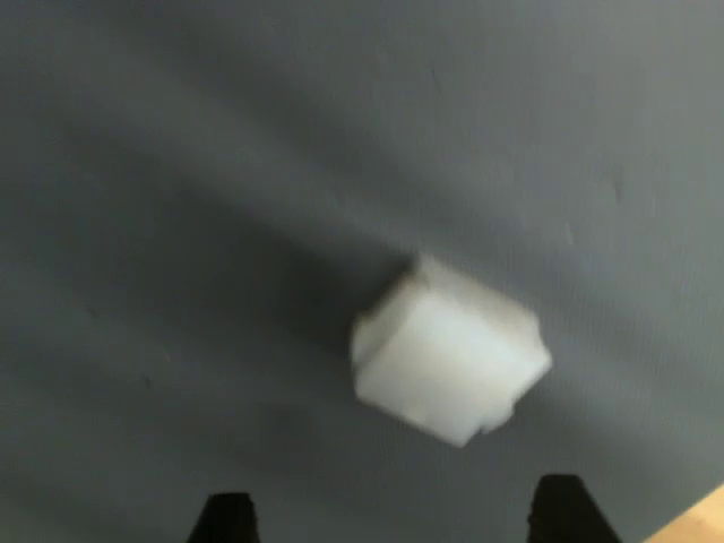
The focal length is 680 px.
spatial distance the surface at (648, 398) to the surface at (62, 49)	117 millimeters
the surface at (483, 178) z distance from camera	109 millimeters
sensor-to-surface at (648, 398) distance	133 millimeters
